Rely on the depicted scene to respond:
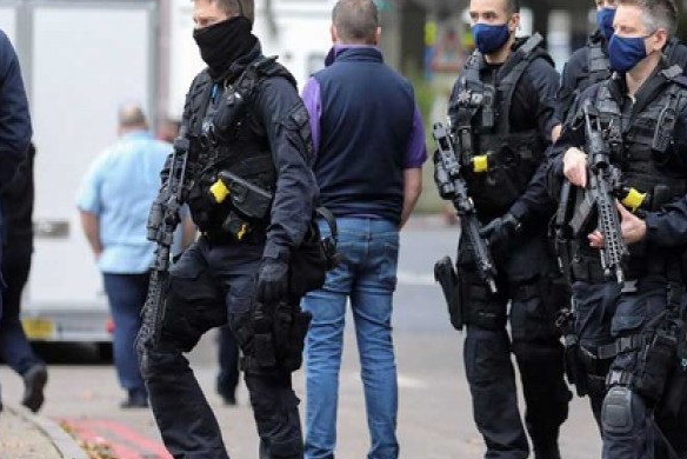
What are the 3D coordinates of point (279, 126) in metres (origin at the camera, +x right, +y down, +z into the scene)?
(-0.22, -0.35, 15.81)

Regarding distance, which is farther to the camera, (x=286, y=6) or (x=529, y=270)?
(x=286, y=6)

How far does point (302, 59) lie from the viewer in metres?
35.1

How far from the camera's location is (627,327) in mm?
15024

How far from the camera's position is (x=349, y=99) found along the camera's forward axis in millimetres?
18567

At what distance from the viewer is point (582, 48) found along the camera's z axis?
17.7m

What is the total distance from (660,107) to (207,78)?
6.66 feet

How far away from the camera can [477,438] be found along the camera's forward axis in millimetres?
24692

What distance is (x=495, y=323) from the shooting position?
61.0ft

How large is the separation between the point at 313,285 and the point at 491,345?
2.83 metres

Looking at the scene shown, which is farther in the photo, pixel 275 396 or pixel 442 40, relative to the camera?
pixel 442 40

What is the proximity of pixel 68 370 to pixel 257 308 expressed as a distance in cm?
1884

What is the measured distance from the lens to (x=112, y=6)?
33.3 metres

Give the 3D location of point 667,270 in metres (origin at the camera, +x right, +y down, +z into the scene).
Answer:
(1.07, 0.13, 15.19)

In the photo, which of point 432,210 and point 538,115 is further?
point 432,210

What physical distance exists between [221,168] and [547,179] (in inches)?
47.3

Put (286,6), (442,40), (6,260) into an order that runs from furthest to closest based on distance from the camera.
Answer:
(442,40)
(286,6)
(6,260)

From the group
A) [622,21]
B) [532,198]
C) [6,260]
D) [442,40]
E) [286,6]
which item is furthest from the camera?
[442,40]

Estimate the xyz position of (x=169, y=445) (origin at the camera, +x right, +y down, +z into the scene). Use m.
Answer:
(-0.62, 0.77, 16.45)

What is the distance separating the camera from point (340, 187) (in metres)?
18.6

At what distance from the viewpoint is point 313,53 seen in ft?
115

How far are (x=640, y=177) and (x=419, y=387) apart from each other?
52.4 ft

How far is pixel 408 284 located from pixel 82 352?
1296cm
